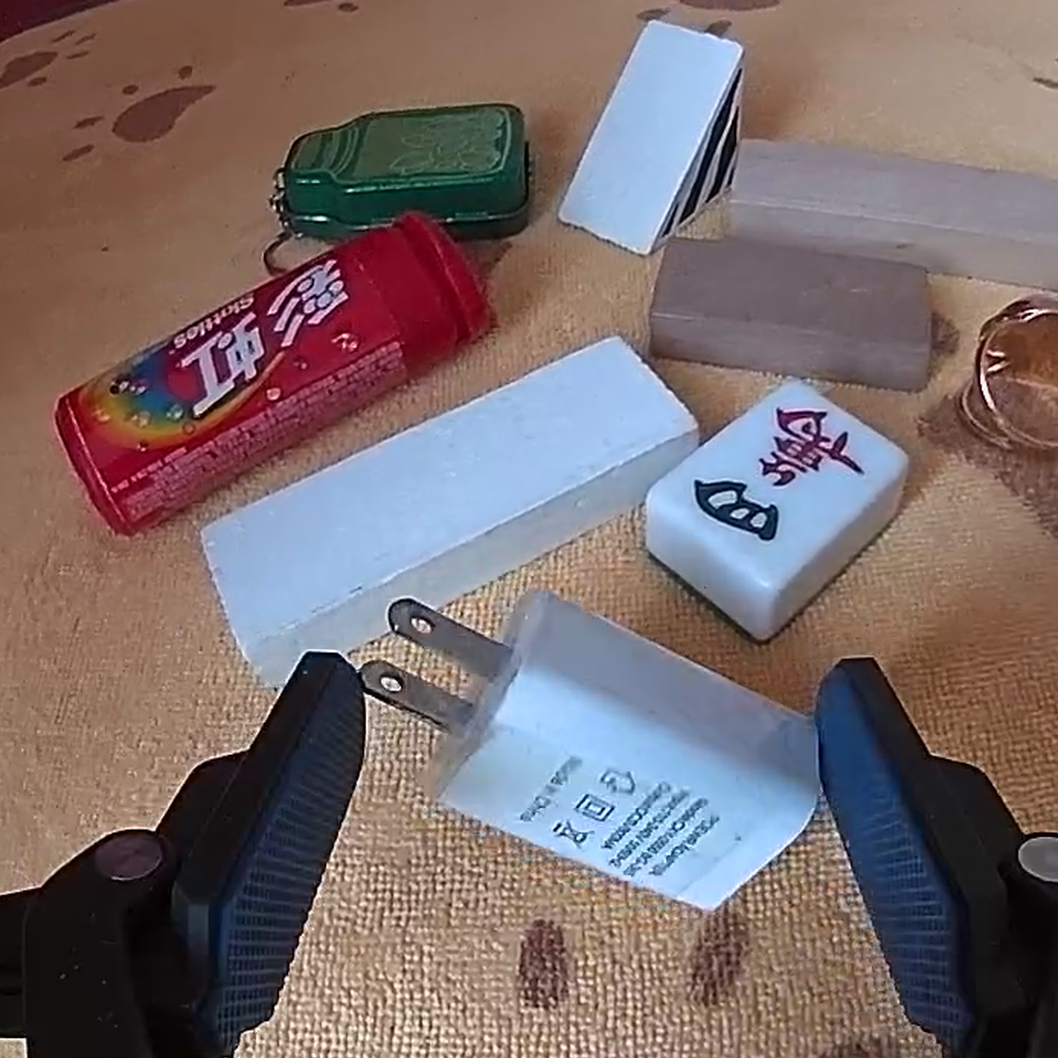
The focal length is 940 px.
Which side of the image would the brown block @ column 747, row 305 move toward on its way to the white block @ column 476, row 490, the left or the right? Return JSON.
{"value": "left"}

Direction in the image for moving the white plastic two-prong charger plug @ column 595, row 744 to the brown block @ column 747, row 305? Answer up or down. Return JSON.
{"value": "up"}

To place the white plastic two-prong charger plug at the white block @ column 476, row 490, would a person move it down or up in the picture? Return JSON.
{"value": "up"}

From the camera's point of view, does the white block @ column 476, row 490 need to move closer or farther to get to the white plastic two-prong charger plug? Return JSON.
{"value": "closer"}

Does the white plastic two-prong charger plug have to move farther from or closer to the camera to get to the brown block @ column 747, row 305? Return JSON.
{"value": "farther"}

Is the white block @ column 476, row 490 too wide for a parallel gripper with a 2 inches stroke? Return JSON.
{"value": false}

